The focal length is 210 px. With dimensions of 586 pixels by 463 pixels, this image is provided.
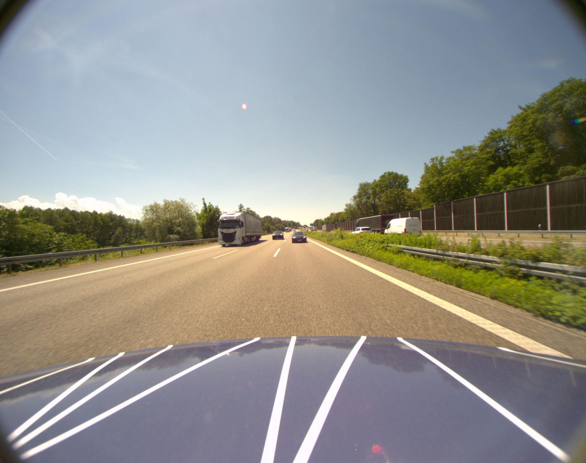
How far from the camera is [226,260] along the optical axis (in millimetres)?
12418

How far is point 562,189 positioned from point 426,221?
12372mm

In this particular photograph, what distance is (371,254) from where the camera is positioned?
10.9 metres

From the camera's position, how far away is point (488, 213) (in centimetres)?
2673

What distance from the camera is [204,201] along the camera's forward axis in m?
39.4

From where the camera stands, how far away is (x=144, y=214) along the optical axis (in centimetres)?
2688

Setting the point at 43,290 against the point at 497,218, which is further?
the point at 497,218

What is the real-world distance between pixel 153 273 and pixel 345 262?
873cm

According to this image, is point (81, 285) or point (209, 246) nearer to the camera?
point (81, 285)

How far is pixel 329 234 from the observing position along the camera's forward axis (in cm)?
2809

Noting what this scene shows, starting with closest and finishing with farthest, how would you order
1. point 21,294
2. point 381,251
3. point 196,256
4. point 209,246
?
point 21,294
point 381,251
point 196,256
point 209,246

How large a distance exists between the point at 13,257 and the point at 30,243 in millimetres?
1341

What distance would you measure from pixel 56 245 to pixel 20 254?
2259 mm

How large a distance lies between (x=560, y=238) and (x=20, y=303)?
1324 inches

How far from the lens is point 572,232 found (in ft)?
56.4

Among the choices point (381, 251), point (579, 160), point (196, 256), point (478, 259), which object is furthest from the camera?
point (579, 160)

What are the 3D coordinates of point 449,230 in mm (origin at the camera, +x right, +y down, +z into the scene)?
(23139, -412, 30674)

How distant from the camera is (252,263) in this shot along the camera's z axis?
10.7 metres

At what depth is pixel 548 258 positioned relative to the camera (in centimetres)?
471

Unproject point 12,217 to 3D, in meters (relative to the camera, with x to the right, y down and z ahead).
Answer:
(-15.18, -0.89, 11.10)

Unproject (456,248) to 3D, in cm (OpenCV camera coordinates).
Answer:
(548, 51, 695)

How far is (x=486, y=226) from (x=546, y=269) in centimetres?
3032

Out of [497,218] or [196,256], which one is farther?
[497,218]
